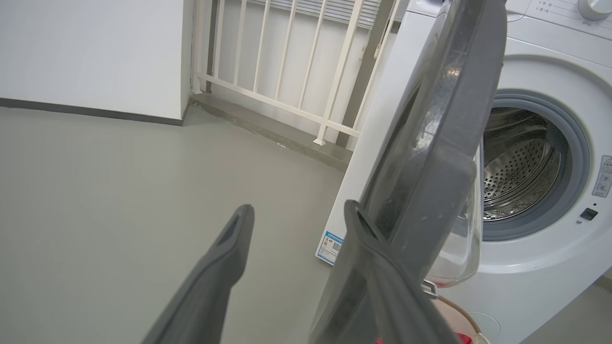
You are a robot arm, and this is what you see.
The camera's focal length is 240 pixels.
Is the small blue label at (330,248) in front of the white railing at (287,57), as seen from the camera?
(a) No
(b) Yes
-> (b)
Need depth of the point at (109,252) from the camera.
(a) 24 centimetres
(b) 51 centimetres
-> (b)
Compute the depth of the point at (150,36) in camera coordinates.
(a) 105 centimetres
(b) 49 centimetres
-> (a)
How far is the point at (211,77) from where the picture was taken?
(a) 149 centimetres
(b) 69 centimetres
-> (a)
Between the point at (302,244) and the point at (164,291), which is nearer the lens?
(a) the point at (164,291)
(b) the point at (302,244)
-> (a)
Can you tell if the point at (229,58) is more than 300 centimetres away from the camera?
(a) No
(b) Yes
-> (a)
